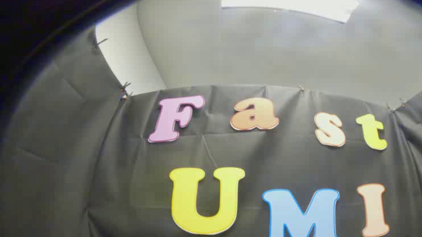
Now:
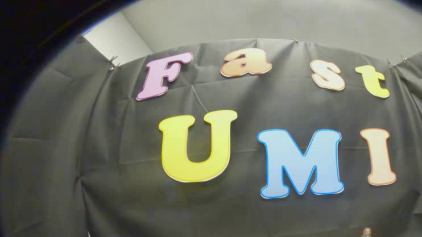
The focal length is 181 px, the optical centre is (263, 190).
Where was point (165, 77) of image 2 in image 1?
[177, 121]
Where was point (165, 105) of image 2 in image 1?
[176, 152]
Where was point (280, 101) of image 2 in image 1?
[285, 159]
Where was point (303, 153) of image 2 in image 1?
[304, 212]
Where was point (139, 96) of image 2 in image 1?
[150, 138]
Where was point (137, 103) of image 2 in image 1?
[148, 145]
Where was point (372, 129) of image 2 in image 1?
[369, 184]
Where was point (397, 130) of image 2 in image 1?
[392, 181]
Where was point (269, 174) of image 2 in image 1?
[271, 231]
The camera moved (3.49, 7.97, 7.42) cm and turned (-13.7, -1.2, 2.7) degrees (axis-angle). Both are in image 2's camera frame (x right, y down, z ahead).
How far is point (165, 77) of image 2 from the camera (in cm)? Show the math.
Same point in image 1: (177, 121)
Lens distortion: too large to triangulate
Depth by eye ≈ 68.6 cm
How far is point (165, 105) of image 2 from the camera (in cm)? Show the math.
Same point in image 1: (176, 152)
Lens distortion: too large to triangulate
Depth by eye ≈ 67.9 cm
